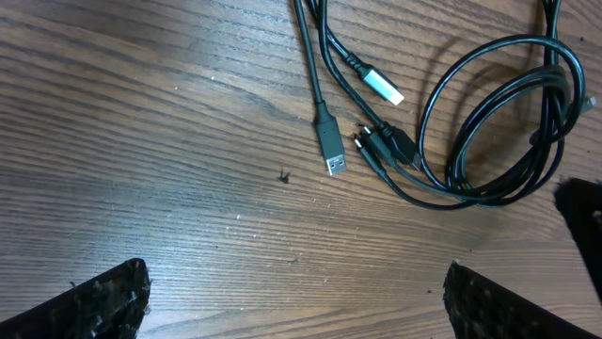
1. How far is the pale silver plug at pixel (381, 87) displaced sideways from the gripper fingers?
Right by 5.1 centimeters
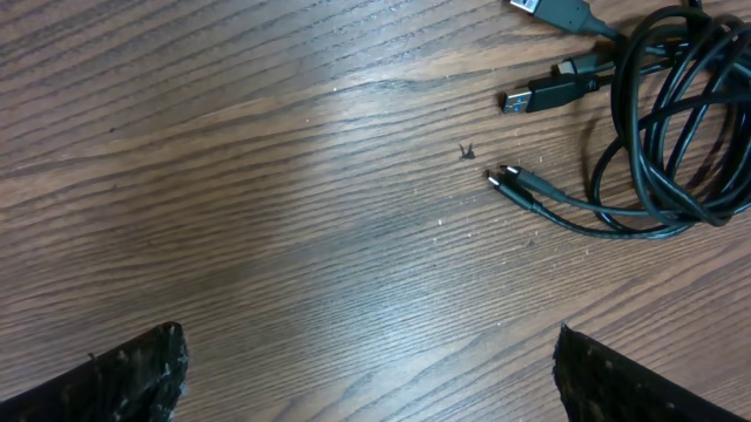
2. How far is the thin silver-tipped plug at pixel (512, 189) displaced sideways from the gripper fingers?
Right by 7.1 centimeters
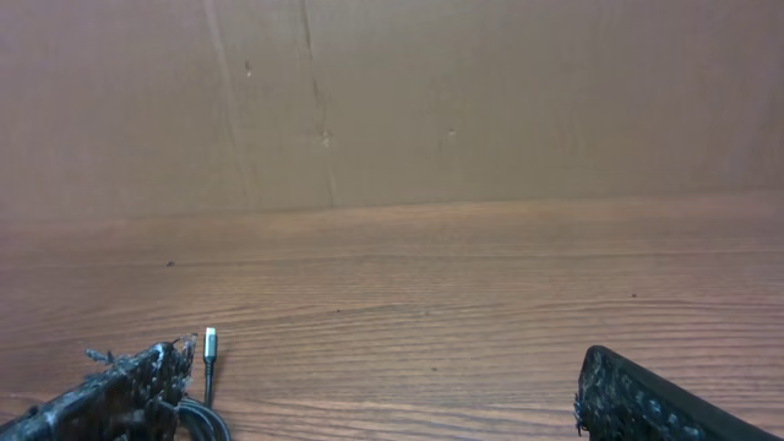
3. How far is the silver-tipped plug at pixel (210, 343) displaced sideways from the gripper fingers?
Left by 16.2 centimeters
